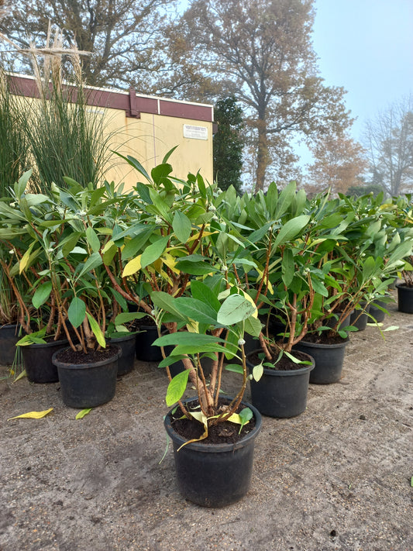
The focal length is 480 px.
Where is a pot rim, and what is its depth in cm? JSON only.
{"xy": [213, 446], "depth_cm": 143.1}
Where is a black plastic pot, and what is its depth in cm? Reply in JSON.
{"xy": [214, 466], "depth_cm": 144.7}
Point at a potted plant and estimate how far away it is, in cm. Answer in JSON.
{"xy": [191, 328], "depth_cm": 145.4}
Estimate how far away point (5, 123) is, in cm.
217.2
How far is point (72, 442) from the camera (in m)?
1.692
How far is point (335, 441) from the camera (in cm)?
168.5
